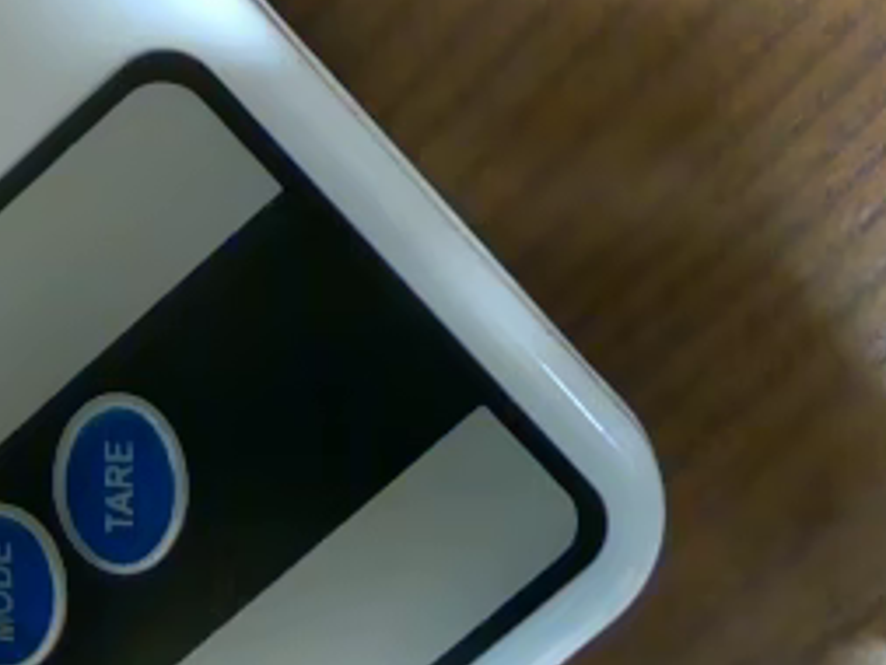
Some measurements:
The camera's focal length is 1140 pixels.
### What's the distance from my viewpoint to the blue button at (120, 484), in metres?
0.092 metres

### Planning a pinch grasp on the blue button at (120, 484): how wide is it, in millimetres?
11 millimetres

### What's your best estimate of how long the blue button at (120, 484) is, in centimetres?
1.5 centimetres

